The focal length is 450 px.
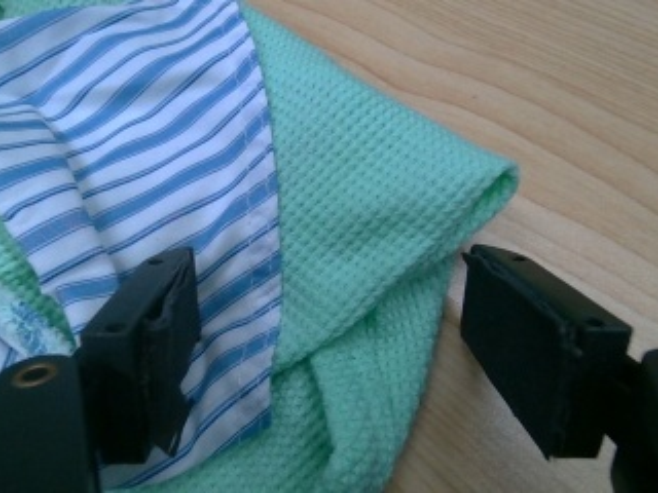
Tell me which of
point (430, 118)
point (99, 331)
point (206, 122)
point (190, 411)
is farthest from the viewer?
point (430, 118)

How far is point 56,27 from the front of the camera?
10.4 centimetres

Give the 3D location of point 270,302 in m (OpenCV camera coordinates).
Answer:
(-0.012, 0.011, 0.088)

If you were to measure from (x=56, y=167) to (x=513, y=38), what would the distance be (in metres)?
0.14

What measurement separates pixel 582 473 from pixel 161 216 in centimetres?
9.6

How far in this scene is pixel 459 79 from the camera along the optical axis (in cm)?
14.5

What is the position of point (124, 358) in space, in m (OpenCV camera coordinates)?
(-0.028, 0.016, 0.060)

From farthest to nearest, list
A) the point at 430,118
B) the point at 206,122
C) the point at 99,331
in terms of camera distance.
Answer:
the point at 430,118
the point at 206,122
the point at 99,331

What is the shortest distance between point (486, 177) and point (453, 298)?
27 mm

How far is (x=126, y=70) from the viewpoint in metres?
0.10

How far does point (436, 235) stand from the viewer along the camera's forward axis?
9.0 centimetres

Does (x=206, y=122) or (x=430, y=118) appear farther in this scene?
(x=430, y=118)

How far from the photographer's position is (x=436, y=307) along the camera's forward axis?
0.09 meters

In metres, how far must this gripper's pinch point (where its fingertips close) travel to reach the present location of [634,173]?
0.09

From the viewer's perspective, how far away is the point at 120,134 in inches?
3.92

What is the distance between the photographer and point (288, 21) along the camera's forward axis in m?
0.15

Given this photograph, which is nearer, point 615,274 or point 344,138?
point 344,138

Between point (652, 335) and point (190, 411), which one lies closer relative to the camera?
point (190, 411)

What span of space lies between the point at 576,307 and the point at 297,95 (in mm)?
70

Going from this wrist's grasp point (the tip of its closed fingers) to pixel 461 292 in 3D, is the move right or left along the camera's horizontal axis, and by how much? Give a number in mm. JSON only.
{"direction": "right", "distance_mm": 29}

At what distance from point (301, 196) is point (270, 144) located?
0.046 ft

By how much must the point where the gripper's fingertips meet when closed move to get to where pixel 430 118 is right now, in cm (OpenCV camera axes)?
(3.1, -4.5, 2.5)

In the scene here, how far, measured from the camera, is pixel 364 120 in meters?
0.10

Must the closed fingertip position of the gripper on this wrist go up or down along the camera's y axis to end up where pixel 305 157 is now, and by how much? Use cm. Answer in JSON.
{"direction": "up", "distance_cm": 2.6}

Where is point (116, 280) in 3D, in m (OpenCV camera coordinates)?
(-0.041, 0.007, 0.083)

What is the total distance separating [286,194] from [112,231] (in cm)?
3.7

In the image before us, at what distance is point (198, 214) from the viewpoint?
0.305 feet
